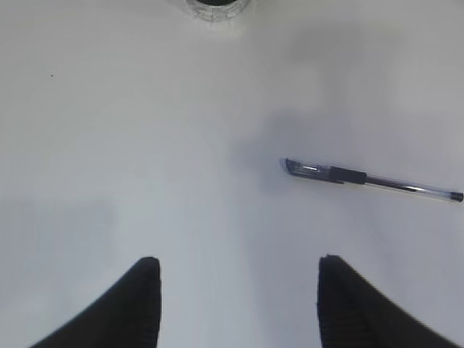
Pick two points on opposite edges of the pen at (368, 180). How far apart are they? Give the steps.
Actual size ~ 15.2 cm
Opposite edges: (282, 166), (463, 196)
Size in pixels = sqrt((463 - 282)**2 + (196 - 166)**2) = 183 px
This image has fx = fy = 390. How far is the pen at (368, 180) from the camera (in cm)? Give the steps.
Depth = focal length * actual size / size in pixels = 390 * 15.2 / 183 = 32.4 cm
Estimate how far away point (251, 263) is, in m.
0.316
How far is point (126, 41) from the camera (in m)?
0.355
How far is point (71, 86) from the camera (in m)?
0.343
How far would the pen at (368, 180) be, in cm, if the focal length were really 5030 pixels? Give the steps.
Depth = focal length * actual size / size in pixels = 5030 * 15.2 / 183 = 417.8 cm
